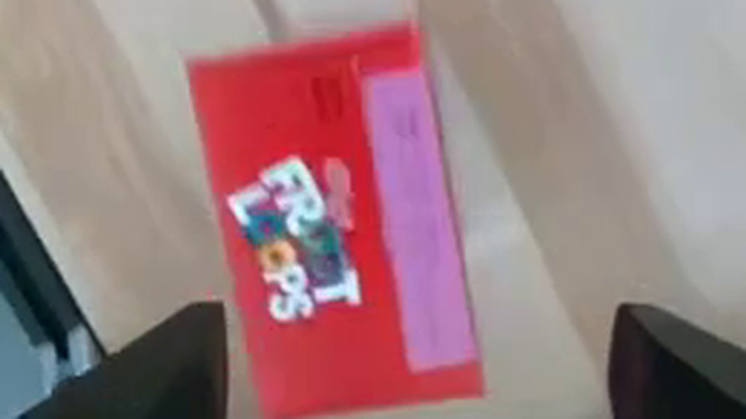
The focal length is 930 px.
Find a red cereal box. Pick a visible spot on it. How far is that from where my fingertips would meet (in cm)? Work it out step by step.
Where the fingertips would meet: at (423, 346), depth ≈ 10.9 cm
Red cereal box: at (317, 107), depth ≈ 16.6 cm
Forward = object depth − fingertip depth = 16.6 − 10.9 = 5.7 cm
Right of the fingertips ≈ -1.4 cm
Down from the fingertips ≈ -3.3 cm
Distance = √(forward² + right² + down²) = √(5.7² + (-1.4)² + (-3.3)²) = 6.7 cm
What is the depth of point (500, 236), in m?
0.295
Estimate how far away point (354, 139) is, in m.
0.167
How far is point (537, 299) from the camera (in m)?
0.298
